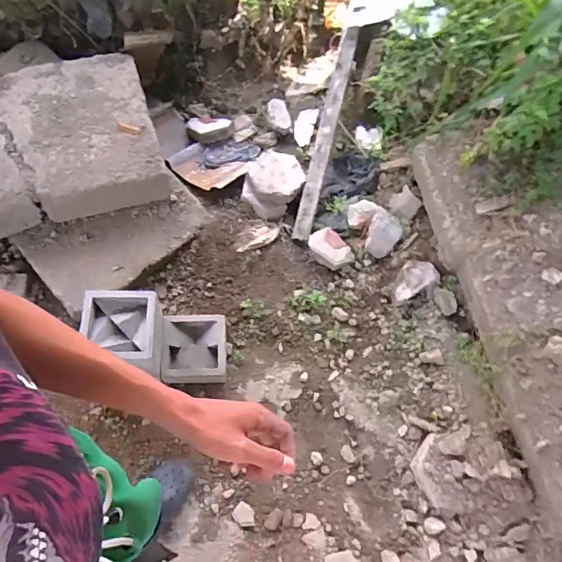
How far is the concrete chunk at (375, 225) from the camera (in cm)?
168.5
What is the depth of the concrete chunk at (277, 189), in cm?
175.5
